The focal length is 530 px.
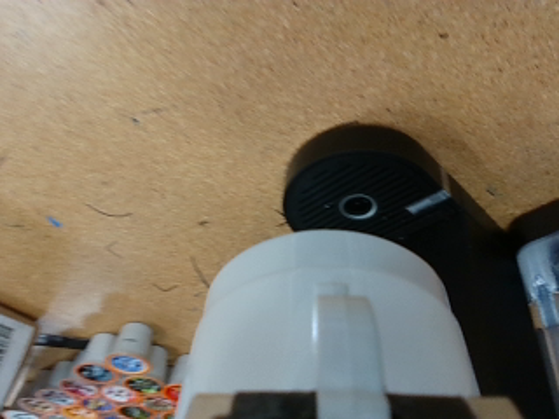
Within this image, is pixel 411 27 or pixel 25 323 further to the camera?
pixel 25 323

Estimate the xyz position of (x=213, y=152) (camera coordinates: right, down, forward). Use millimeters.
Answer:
(-58, -44, 418)

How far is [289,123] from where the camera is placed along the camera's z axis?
0.392m

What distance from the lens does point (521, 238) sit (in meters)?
0.437

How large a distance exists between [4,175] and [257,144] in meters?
0.221

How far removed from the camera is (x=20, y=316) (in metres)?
0.611

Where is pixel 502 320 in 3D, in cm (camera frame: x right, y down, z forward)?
(14.2, 7.4, 35.7)

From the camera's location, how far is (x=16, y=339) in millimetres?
594

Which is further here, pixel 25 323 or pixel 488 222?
pixel 25 323

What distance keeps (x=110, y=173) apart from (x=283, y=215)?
0.148 metres

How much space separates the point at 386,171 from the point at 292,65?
99mm

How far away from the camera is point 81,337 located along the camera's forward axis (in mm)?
655

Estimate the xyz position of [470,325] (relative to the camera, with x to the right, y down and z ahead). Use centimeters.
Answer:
(11.6, 7.4, 34.2)

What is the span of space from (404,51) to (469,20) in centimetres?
4.2

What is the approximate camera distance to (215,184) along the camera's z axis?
1.455 ft

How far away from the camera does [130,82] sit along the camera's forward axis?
0.376m

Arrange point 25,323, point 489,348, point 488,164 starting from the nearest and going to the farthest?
point 489,348 < point 488,164 < point 25,323

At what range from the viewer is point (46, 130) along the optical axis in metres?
0.413

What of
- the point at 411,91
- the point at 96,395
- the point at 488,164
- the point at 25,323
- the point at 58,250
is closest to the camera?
the point at 411,91

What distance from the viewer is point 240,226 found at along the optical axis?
48.0 cm

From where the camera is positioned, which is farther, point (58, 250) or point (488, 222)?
point (58, 250)

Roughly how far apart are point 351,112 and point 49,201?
27.8 centimetres

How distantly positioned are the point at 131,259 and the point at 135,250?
0.053 ft
